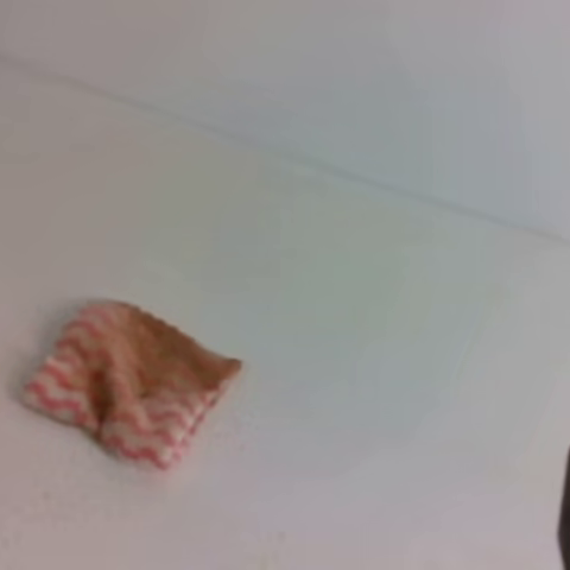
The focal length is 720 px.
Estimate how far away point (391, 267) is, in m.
0.603
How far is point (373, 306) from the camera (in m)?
0.569
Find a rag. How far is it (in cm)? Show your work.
Pixel: (130, 380)
Endpoints: (57, 338), (202, 422)
Span in pixels = √((202 − 57)² + (422 − 338)²) = 168 px
Real span ≈ 10.3 cm
Distance = focal length × real span / span in pixels = 720 × 10.3 / 168 = 44.1 cm
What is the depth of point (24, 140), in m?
0.582
